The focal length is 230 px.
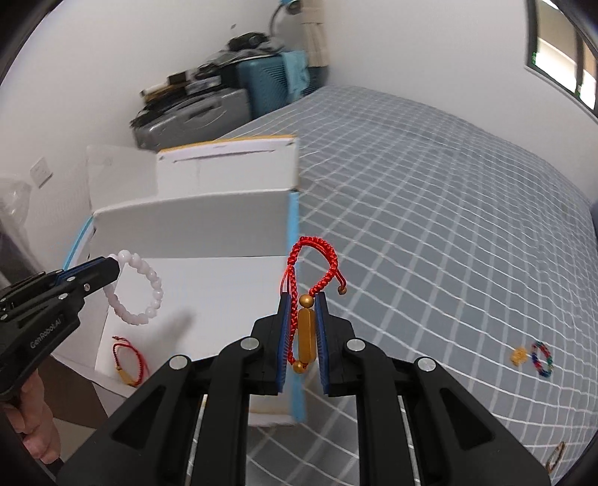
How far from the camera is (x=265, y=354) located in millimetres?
73

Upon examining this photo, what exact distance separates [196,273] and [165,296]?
63 mm

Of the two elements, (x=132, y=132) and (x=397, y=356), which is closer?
(x=397, y=356)

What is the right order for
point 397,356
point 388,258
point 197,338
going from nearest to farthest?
point 397,356
point 197,338
point 388,258

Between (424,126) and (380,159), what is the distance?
352 millimetres

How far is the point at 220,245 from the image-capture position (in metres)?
0.324

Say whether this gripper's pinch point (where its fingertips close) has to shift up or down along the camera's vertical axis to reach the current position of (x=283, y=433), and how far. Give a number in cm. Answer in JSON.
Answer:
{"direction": "down", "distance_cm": 17.0}

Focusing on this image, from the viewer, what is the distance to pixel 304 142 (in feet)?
2.102

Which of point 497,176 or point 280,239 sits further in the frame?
point 497,176

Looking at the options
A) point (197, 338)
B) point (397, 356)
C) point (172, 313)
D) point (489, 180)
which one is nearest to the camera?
point (397, 356)

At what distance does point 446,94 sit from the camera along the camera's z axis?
2.349ft

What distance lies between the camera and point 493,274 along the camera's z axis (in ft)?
1.029

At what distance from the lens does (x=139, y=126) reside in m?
0.582

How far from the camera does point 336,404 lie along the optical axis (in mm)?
208

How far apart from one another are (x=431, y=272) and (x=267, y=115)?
0.824 m

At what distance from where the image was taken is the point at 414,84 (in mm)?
781

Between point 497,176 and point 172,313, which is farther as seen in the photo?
point 497,176

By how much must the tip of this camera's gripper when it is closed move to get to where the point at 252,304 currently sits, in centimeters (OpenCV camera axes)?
(-7.1, 4.3, 16.4)

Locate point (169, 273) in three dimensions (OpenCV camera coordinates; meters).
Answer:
(-0.219, 0.047, 0.324)

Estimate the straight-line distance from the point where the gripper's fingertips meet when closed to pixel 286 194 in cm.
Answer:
16.2

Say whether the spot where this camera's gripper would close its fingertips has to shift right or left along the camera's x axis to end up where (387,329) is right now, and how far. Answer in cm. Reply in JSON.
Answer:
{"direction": "right", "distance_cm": 10.2}

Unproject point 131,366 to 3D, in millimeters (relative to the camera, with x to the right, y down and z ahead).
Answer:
(-247, 174, 222)

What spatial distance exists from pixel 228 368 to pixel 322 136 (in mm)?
719

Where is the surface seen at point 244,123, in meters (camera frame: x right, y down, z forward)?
(-0.248, -0.492, 0.832)

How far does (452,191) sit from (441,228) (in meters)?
0.170

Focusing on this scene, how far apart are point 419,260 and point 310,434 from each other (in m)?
0.298

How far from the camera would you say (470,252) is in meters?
0.351
